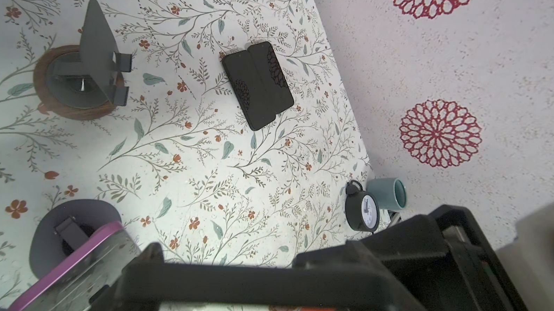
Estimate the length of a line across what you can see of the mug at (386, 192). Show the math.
True span ≈ 7.6 cm
Opposite edges: (386, 178), (386, 209)
Span in the image = 209 - 178 = 31 px
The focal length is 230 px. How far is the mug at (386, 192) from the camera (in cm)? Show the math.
Depth = focal length · true span / span in the image = 230 · 7.6 / 31 = 56.4 cm
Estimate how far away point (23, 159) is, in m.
0.257
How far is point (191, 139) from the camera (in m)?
0.376
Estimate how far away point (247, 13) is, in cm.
52.0
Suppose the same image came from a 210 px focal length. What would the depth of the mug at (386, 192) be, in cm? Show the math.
Depth = focal length · true span / span in the image = 210 · 7.6 / 31 = 51.5 cm
